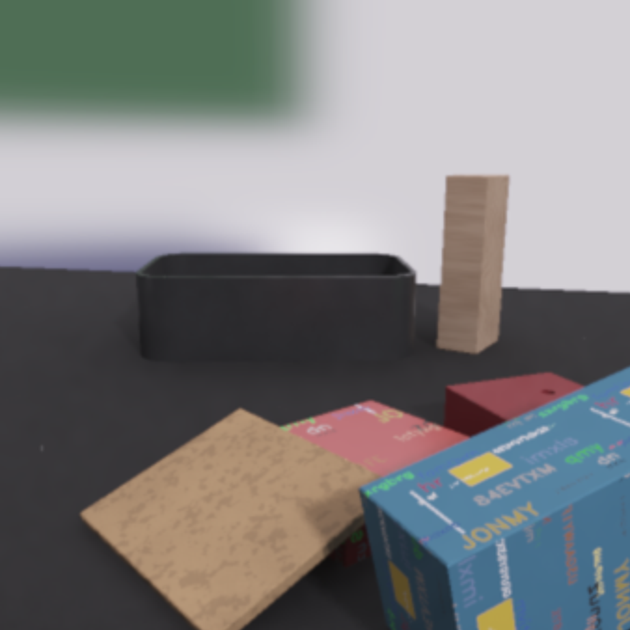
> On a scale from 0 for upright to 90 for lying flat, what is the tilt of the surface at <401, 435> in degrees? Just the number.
90
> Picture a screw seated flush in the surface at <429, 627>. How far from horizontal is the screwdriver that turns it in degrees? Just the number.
13
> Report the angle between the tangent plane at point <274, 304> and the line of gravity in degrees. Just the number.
0
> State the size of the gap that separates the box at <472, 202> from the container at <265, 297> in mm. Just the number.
18
